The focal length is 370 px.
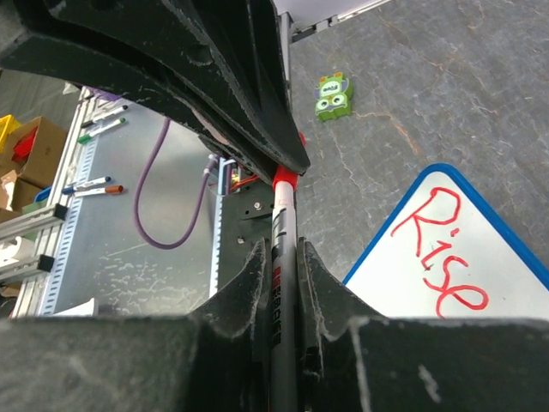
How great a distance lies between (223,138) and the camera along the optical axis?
156mm

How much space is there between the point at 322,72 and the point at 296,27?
16.1cm

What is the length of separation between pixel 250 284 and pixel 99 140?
835mm

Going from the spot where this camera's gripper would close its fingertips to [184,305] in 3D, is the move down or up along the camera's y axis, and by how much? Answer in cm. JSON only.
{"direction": "down", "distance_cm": 12.1}

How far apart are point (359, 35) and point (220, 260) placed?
40.5cm

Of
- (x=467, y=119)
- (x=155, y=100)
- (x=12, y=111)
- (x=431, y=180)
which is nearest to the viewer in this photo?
(x=155, y=100)

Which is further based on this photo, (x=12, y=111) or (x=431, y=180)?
(x=12, y=111)

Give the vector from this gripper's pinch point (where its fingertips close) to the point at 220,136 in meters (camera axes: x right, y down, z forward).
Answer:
(-0.028, -0.046, 0.006)

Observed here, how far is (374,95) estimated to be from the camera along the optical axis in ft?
1.678

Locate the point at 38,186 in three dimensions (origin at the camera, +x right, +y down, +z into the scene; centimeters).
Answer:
(-147.1, -12.0, 236.6)

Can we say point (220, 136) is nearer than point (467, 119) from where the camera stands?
Yes

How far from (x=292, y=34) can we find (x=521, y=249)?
1.902ft

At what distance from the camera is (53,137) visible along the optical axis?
2.548 metres

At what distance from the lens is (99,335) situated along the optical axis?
34 mm

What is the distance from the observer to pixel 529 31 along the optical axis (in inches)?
17.17

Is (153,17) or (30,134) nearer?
(153,17)

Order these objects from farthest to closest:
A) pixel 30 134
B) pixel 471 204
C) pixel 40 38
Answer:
1. pixel 30 134
2. pixel 471 204
3. pixel 40 38

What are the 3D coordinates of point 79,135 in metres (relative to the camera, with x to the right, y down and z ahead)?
(-0.452, -0.164, 0.878)

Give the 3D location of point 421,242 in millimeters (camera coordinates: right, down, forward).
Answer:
(111, 28, 275)

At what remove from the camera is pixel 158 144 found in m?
0.704

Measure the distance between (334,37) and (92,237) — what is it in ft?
1.810

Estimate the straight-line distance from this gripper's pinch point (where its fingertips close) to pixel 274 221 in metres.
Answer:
0.014

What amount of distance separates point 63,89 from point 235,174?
3.117 metres

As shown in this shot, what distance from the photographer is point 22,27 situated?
9.6cm

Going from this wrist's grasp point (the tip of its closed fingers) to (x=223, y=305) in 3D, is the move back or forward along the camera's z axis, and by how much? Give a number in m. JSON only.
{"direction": "back", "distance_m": 0.066}

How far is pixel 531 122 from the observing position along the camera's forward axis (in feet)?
1.284

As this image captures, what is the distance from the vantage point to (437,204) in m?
0.259
